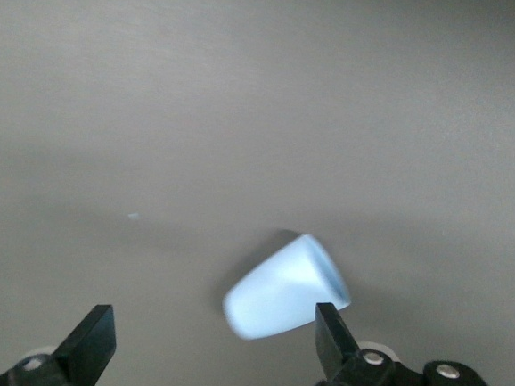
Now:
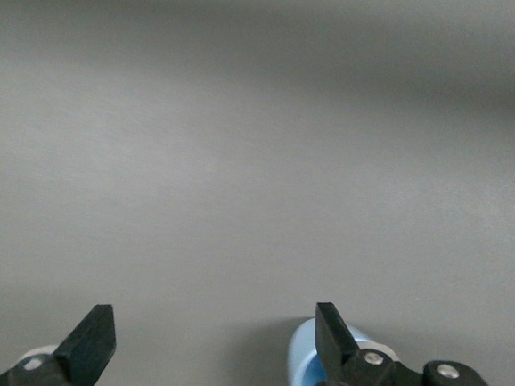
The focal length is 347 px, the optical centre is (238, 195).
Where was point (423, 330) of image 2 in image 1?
[446, 261]
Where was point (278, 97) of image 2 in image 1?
[342, 2]
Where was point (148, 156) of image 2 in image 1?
[193, 63]
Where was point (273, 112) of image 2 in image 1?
[334, 21]
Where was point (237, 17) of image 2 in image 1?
out of view
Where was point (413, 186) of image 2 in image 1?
[475, 120]
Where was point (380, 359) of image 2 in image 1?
on the gripper
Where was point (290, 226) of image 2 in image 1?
[334, 150]
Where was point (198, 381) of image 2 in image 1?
[231, 279]
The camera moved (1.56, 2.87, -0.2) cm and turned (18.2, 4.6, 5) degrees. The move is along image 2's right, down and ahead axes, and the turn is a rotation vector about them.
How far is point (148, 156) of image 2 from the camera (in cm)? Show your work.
In image 1: (193, 63)
Lens distortion: small
Without the rotation = (193, 63) rotated by (-18.2, -4.6, -5) degrees = (162, 183)
Parallax in y = 183 - 156 = 27 px
Pixels from centre = 183 - 195 = -12 px
Depth = (focal length * move down - pixels from centre * move ahead) / parallax = (347 * 2.87 - (-12) * (-0.2)) / 27 = (995.89 - 2.4) / 27 = 993.49 / 27 = 36.8 cm
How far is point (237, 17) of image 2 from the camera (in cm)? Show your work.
In image 1: out of view, so can't triangulate
Estimated depth ~ 39.3 cm
